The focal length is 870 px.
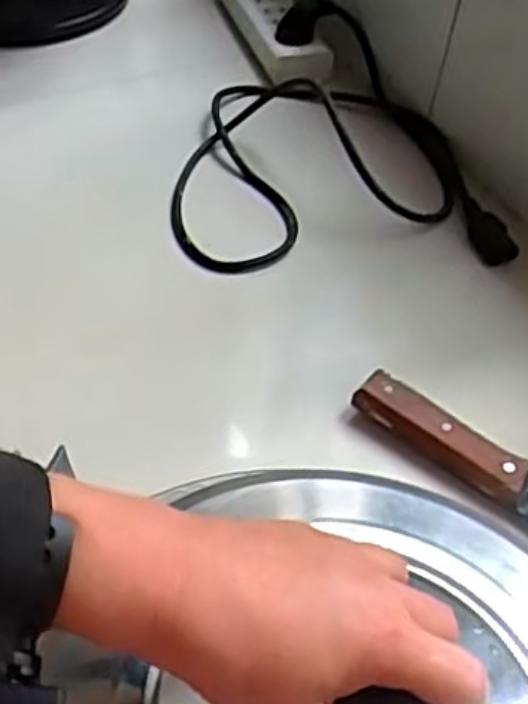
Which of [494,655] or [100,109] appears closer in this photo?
[494,655]

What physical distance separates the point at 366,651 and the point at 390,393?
0.928ft

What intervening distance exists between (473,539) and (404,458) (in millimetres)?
121

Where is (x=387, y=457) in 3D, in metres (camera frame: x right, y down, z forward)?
(0.077, 0.066, 0.552)

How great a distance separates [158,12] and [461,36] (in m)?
0.362

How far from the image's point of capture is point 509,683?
389 millimetres

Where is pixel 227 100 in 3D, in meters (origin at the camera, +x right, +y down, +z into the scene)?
(-0.034, -0.228, 0.806)

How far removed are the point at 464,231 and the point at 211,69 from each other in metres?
0.342

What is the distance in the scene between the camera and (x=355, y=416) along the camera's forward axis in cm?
56.4

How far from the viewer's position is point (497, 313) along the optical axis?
2.158 feet

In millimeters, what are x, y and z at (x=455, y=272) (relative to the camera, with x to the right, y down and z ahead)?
(143, -59, 670)

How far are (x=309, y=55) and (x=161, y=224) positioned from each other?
21.5cm

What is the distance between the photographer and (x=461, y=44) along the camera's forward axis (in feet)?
2.519

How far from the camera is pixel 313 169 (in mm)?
812

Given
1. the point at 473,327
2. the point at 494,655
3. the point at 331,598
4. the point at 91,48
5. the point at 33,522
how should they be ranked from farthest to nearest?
the point at 91,48 → the point at 473,327 → the point at 494,655 → the point at 331,598 → the point at 33,522

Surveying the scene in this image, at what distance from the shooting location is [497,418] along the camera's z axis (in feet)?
1.985

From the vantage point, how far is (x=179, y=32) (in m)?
0.960

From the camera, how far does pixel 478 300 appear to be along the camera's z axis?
65.9 centimetres

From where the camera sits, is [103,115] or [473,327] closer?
[473,327]

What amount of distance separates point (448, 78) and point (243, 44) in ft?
0.770

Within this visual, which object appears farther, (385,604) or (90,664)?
(90,664)

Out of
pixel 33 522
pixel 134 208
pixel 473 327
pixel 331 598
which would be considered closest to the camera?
pixel 33 522

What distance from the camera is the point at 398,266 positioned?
65.9cm
